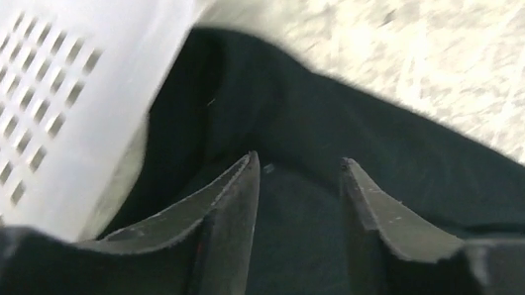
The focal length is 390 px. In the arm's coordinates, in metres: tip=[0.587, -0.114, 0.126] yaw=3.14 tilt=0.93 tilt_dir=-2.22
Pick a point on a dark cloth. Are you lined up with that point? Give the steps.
Dark cloth: pixel (235, 96)
Where the gripper would land if lowered straight down: (204, 127)
Offset right in the image ≈ 0.019 m
Offset up in the image ≈ 0.015 m
Image right, in the arm's axes = (cos(yaw), sin(yaw)) = (cos(3.14), sin(3.14)) = (-1.000, 0.002)
Image up, in the arm's axes = (-sin(yaw), cos(yaw)) = (-0.002, -1.000)
Move = offset right * image right + offset up * image up = 0.019 * (-1.000, 0.002) + 0.015 * (-0.002, -1.000) = (-0.019, -0.015) m
Target = tip + move = (0.587, -0.114) + (-0.019, -0.015) = (0.568, -0.129) m
Distance to move = sqrt((-0.019)^2 + (-0.015)^2) = 0.024 m
Lined up (within 0.02 m)? 0.024 >= 0.02, so no
